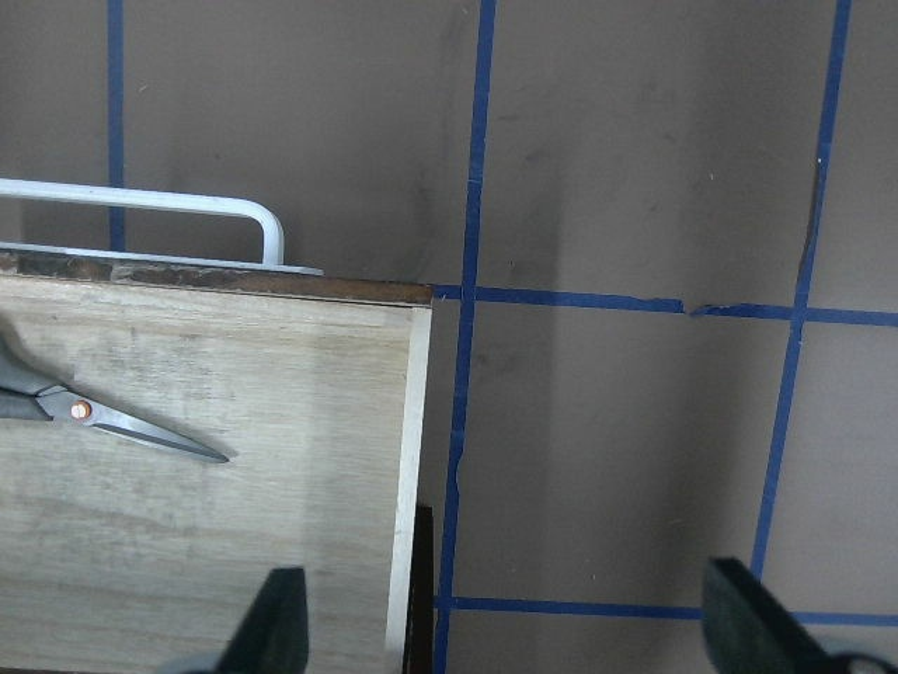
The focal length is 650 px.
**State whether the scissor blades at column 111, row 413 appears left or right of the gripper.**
left

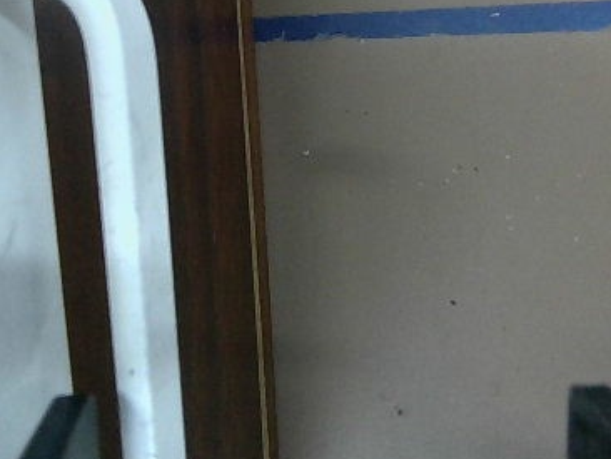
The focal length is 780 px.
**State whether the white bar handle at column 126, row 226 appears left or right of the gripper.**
left

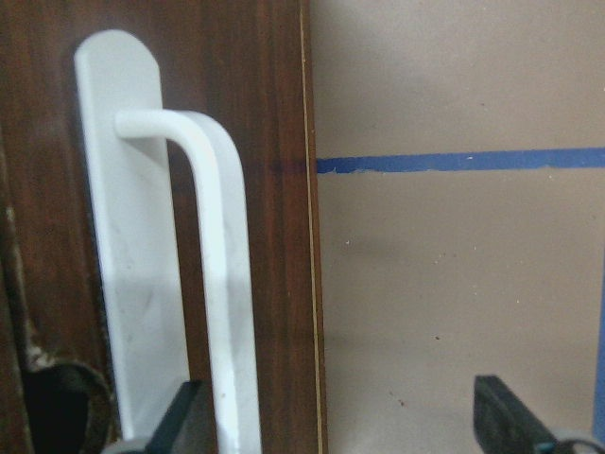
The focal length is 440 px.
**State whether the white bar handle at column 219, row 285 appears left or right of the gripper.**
left

